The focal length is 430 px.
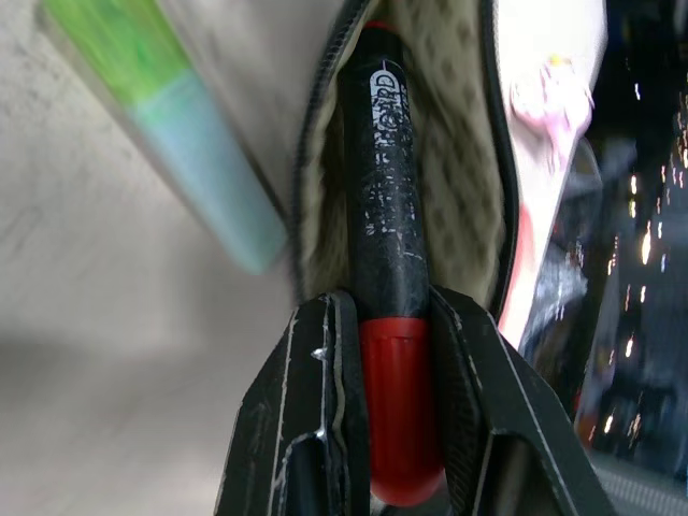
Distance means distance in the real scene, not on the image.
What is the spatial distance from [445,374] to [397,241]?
33mm

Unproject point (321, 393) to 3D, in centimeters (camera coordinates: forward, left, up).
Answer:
(6.2, 0.2, -2.0)

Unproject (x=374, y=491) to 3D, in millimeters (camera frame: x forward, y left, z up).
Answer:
(82, -7, -45)

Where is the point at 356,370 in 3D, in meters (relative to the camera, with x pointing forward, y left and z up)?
(0.072, -0.003, -0.019)

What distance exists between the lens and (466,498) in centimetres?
6.5

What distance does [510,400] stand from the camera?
0.061 metres

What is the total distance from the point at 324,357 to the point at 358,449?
15mm

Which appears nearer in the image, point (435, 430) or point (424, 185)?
point (435, 430)

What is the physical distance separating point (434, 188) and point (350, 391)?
0.079 meters

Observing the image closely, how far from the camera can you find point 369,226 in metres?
0.100

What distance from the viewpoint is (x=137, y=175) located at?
119 millimetres

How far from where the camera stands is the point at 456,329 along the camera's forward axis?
0.077 meters

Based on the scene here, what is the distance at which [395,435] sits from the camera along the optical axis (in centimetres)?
8.1

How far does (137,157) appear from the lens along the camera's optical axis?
0.388 feet

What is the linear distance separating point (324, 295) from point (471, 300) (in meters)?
0.031

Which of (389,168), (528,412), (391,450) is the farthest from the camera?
(389,168)

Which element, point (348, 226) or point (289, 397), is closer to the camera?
point (289, 397)

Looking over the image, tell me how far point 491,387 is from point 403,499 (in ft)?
0.108

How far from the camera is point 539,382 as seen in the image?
65 millimetres

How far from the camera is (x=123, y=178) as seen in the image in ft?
0.384

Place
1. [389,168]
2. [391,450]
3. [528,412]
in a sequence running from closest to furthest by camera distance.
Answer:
[528,412]
[391,450]
[389,168]

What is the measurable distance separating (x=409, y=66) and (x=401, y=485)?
0.108 meters
